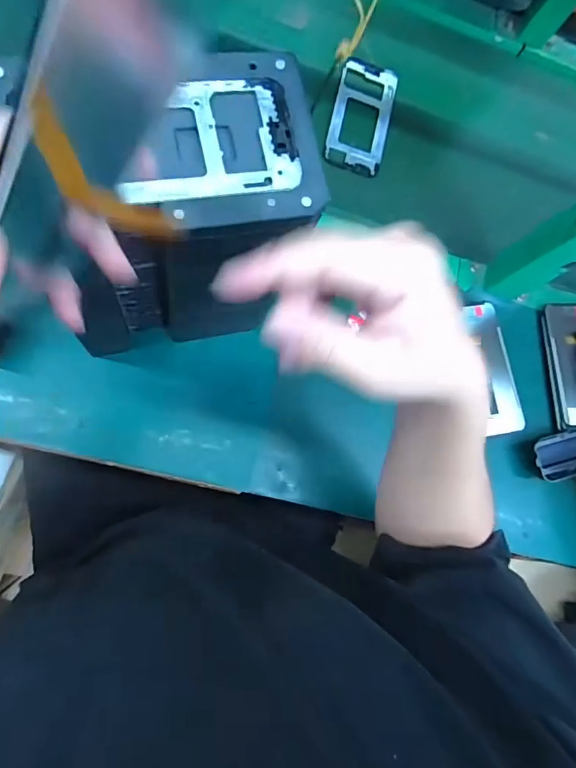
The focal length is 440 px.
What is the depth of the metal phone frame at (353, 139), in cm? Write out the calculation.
Endpoints: (372, 66), (348, 169)
Real size ≈ 13.9 cm
Size in the image = sqrt((372 - 348)^2 + (169 - 66)^2) = 106 px
Distance = focal length * real size / size in the image = 440 * 13.9 / 106 = 57.7 cm
